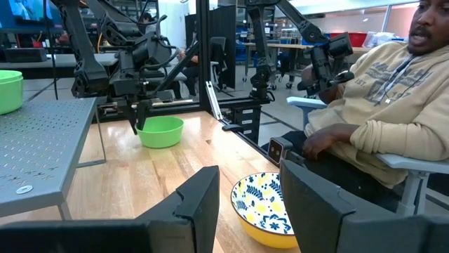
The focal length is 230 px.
Operator: How far off are the gripper fingertips from the floral bowl at column 263, row 208? I need it in cm.
Robot: Approximately 25.0 centimeters
